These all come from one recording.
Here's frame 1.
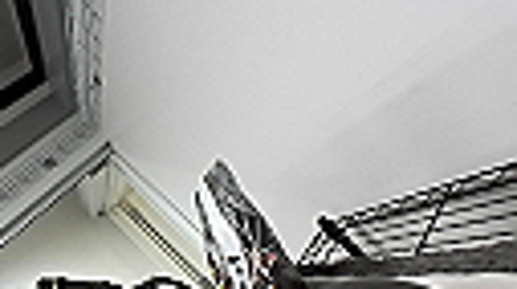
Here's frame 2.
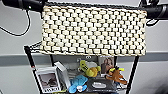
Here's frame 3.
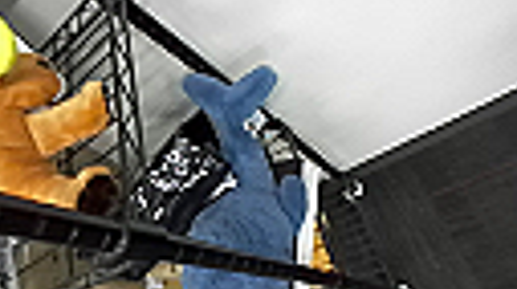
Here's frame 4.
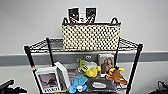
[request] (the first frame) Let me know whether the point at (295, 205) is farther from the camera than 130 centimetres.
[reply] Nope
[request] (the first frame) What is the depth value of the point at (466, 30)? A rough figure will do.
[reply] About 47 centimetres
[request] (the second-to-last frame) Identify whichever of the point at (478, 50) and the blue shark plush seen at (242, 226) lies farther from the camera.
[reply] The point at (478, 50)
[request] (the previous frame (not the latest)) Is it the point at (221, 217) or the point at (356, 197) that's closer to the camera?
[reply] The point at (221, 217)
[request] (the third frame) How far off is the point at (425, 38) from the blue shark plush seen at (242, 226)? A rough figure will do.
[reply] About 60 centimetres
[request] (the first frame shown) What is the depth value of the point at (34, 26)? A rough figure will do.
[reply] About 133 centimetres
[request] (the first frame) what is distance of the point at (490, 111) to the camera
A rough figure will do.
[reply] About 50 centimetres
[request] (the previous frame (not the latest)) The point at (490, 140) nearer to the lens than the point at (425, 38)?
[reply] Nope
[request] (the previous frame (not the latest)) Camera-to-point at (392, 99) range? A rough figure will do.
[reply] About 95 centimetres
